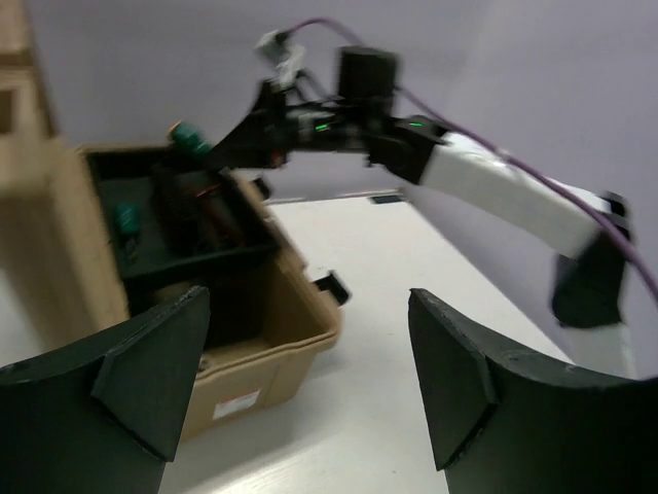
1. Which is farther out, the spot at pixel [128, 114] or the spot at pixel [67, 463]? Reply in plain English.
Out of the spot at pixel [128, 114] and the spot at pixel [67, 463], the one further from the camera is the spot at pixel [128, 114].
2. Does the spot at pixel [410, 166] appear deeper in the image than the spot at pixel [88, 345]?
yes
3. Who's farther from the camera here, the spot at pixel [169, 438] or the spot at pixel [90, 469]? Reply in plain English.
Of the spot at pixel [169, 438] and the spot at pixel [90, 469], the one sitting further away is the spot at pixel [169, 438].
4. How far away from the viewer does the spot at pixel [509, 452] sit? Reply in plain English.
From the viewpoint of this photo, the spot at pixel [509, 452] is 0.069 meters away.
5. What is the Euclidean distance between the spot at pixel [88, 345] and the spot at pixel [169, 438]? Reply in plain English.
Straight-line distance, the spot at pixel [88, 345] to the spot at pixel [169, 438]: 0.040 meters.
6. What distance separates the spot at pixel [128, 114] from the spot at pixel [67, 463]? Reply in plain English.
distance from the spot at pixel [128, 114] to the spot at pixel [67, 463] is roughly 0.720 meters
